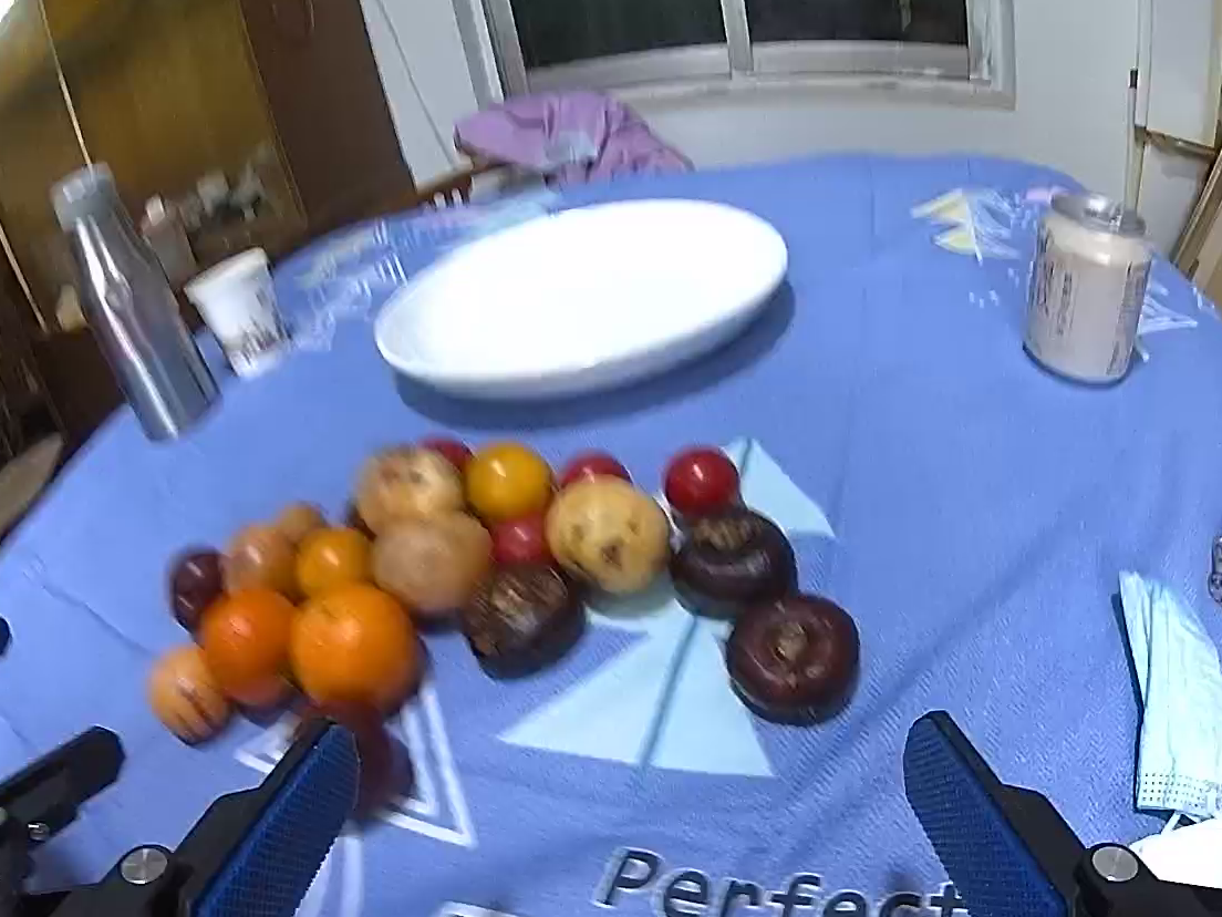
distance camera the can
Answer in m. 0.265
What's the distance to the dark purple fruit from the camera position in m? 0.202
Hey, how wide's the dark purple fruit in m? 0.042
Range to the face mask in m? 0.162
